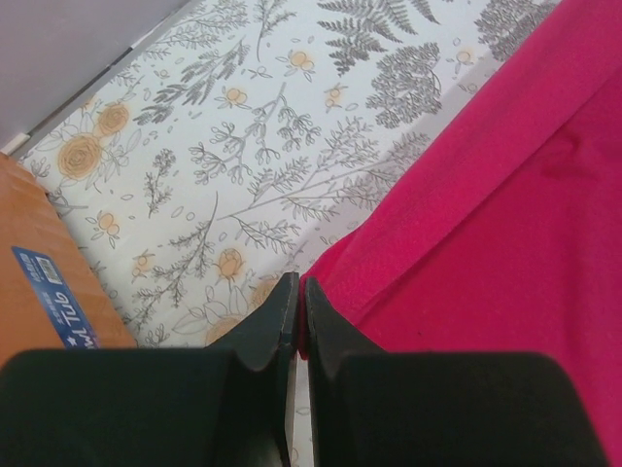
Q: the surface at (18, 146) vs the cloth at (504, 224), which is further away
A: The surface at (18, 146).
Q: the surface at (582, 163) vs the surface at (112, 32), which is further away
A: The surface at (112, 32).
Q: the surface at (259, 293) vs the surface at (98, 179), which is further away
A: The surface at (98, 179).
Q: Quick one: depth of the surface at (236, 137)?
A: About 0.288 m.
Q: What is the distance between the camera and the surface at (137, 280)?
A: About 0.274 m.
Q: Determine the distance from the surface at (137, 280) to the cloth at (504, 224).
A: About 0.249 m.
